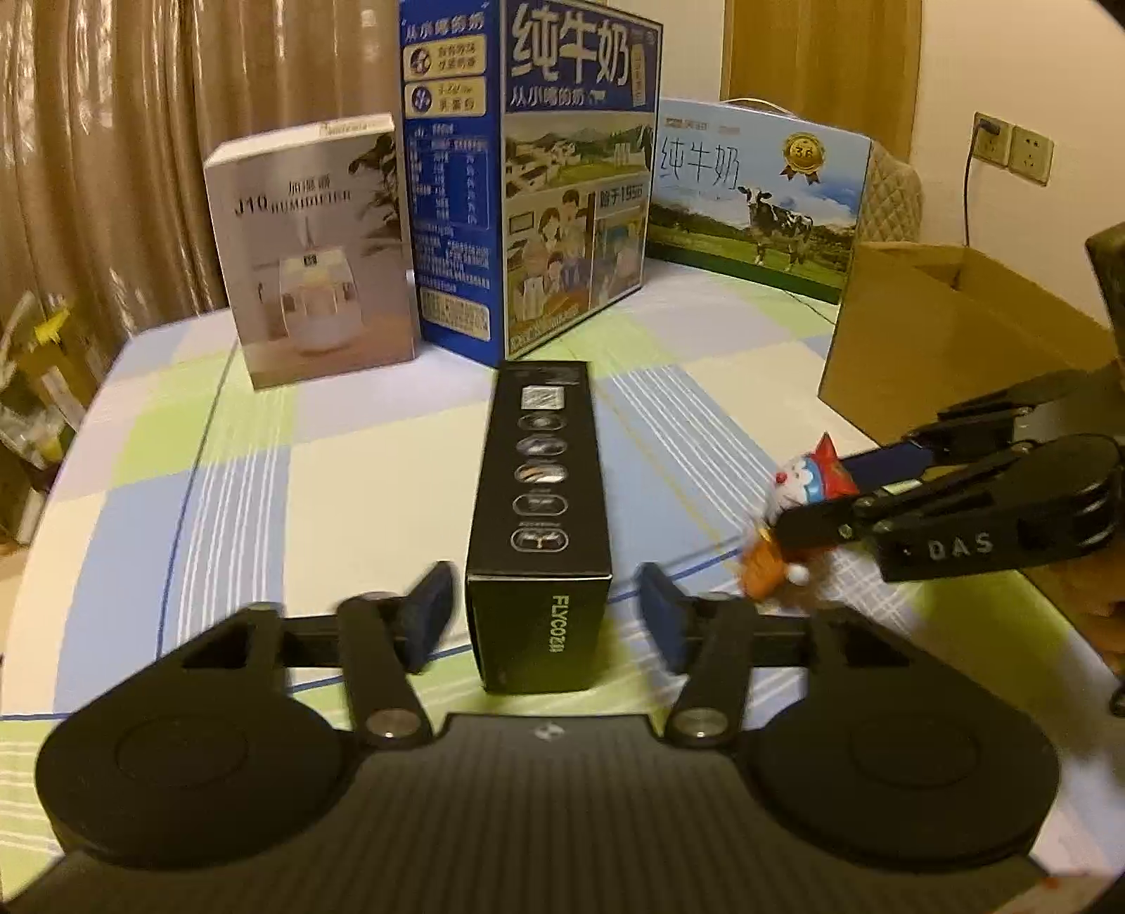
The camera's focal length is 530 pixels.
Give me the longest visible dimension of the long matte black box. [cm]
Answer: 13.6 cm
Let me know the depth of the long matte black box. [cm]
Answer: 15.9 cm
I'm curious how wide the long matte black box is. [cm]
Answer: 4.0 cm
